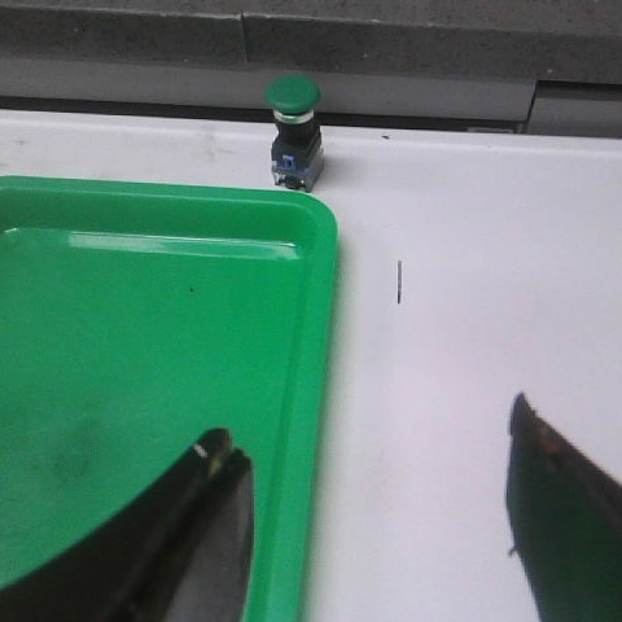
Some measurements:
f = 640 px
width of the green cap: 3.7 cm
